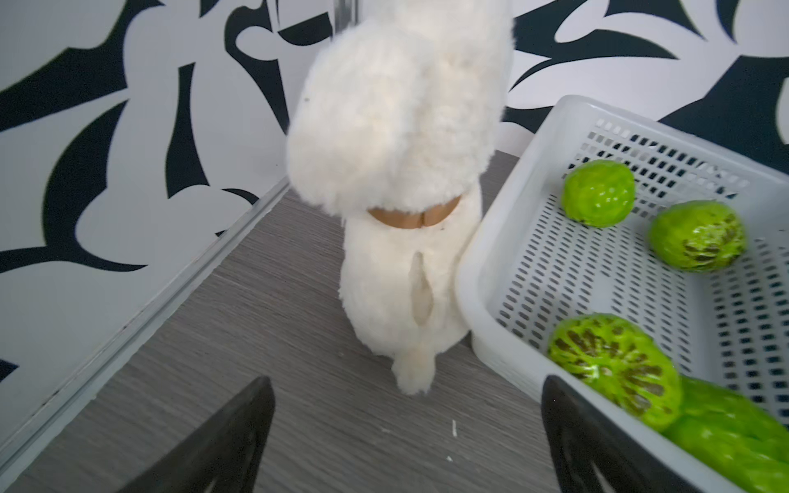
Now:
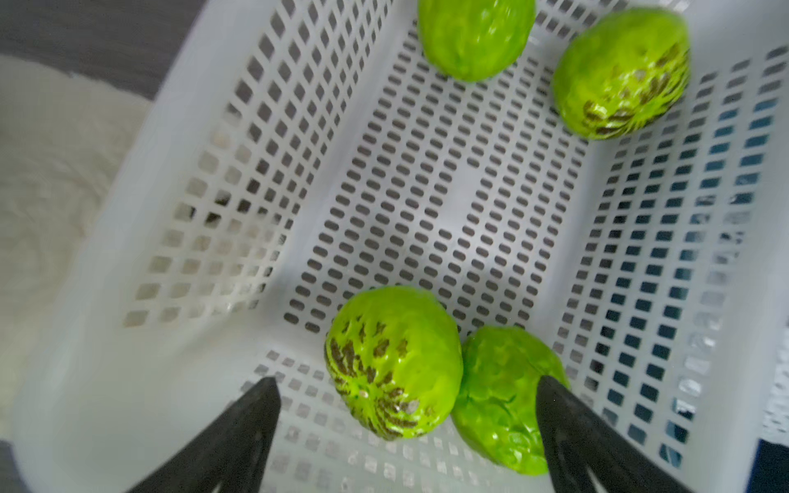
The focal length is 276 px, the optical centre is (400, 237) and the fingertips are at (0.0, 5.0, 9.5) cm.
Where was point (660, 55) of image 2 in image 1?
[725, 217]
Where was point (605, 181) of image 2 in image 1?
[712, 300]
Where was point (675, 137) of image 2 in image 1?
[758, 277]
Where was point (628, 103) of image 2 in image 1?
[714, 241]
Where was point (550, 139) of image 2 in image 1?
[654, 270]
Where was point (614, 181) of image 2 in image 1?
[721, 300]
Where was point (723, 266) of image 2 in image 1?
out of view
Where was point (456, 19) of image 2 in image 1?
[596, 189]
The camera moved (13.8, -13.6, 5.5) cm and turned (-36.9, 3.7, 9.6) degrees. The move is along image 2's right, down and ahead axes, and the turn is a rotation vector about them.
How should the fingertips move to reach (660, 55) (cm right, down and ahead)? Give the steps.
In image 1: (725, 217)
Lens distortion: small
Corrected for the turn = (725, 217) rotated by (36.9, -3.7, -9.6) degrees = (775, -72)
Parallax in y = -72 - 55 = -127 px
Pixels from centre = -72 - 237 = -309 px
Depth = (focal length * move down - pixels from centre * move ahead) / parallax = (276 * (-13.6) - (-309) * 5.5) / (-127) = (-3753.6 - (-1699.5)) / (-127) = -2054.1 / (-127) = 16.2 cm
Right of the camera: about 15.3 cm
Down from the camera: about -10.1 cm
Offset = (right, down, depth) - fingertips = (15.3, -10.1, 16.2) - (0.0, 5.0, 9.5) = (15.3, -15.1, 6.7) cm
Is that point where the fingertips would close? no
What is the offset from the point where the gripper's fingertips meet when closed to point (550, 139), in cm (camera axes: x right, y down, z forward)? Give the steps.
In image 1: (654, 270)
Lens distortion: small, but non-square pixels can throw off triangulation
Depth by eye: about 22.2 cm
Right of the camera: about 12.0 cm
Down from the camera: about -7.4 cm
Offset = (right, down, depth) - fingertips = (12.0, -7.4, 22.2) - (0.0, 5.0, 9.5) = (12.0, -12.4, 12.7) cm
Is that point where the fingertips would close? no
